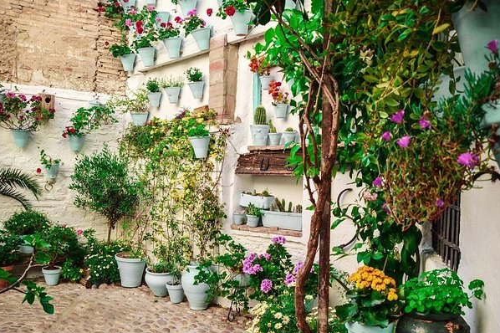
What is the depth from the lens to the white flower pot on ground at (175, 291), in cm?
573.4
